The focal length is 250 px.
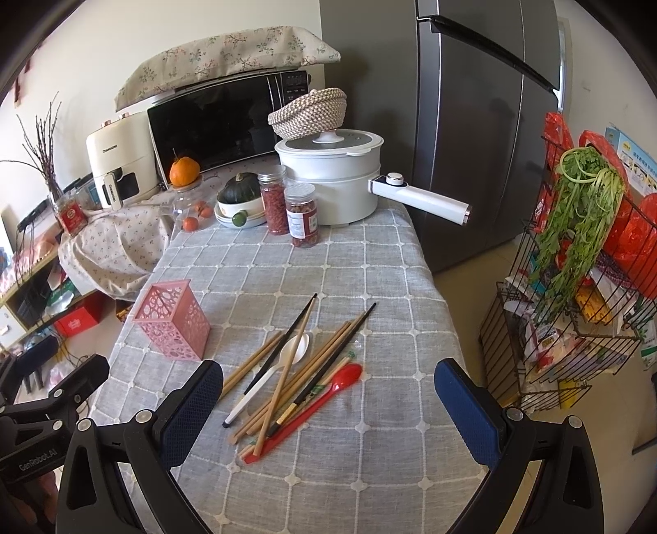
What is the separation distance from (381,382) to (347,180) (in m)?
0.36

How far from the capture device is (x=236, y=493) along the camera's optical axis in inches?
7.79

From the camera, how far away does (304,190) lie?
0.43 meters

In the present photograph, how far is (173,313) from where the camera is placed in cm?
26.8

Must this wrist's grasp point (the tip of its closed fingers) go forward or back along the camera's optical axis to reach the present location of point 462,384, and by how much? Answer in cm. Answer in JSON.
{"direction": "back", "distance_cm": 4.8}

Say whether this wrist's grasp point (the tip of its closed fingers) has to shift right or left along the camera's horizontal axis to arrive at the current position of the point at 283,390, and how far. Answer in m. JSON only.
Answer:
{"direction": "left", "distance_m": 0.058}

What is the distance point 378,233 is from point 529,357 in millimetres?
401

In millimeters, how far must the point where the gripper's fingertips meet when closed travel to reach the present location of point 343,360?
201

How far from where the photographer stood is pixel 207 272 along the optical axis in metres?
0.46

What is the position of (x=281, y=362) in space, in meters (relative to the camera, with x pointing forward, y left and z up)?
(0.319, 0.065, -0.096)

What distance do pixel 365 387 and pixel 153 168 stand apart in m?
0.82

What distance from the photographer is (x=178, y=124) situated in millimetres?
459

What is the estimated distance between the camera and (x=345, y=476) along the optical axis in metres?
0.21

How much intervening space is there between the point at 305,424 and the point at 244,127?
692mm

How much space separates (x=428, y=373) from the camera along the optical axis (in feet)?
0.97

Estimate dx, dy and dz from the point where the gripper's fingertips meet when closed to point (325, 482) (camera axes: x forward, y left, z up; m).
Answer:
(0.081, 0.006, -0.167)

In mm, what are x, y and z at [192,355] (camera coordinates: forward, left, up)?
(317, 198, -95)

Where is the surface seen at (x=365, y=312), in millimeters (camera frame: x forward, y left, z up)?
(378, -53, -36)

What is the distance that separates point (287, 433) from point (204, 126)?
2.291ft

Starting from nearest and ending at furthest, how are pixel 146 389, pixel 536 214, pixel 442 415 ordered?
1. pixel 442 415
2. pixel 146 389
3. pixel 536 214

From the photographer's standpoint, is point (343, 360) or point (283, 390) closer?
point (283, 390)

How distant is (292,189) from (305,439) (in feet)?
1.31

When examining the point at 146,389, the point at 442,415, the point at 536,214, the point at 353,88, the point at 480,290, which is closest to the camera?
the point at 442,415

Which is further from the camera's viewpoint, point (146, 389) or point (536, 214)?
point (536, 214)

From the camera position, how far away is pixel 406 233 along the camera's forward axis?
50.6 centimetres

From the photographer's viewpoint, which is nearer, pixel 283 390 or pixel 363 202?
pixel 283 390

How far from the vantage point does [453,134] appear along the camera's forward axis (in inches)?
18.38
